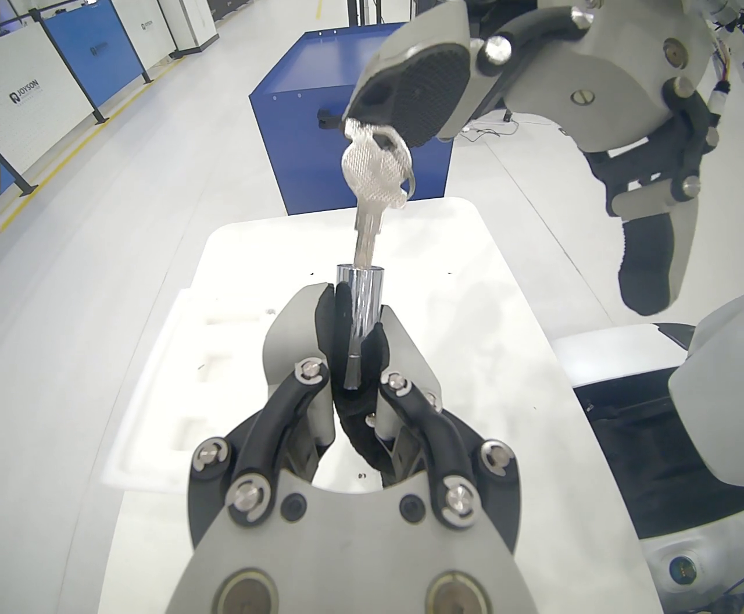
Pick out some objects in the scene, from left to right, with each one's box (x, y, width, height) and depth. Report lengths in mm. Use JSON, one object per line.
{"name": "white plastic tray", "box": [103, 290, 173, 203], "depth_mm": 391}
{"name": "blue partition panel", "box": [250, 24, 202, 191], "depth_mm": 642}

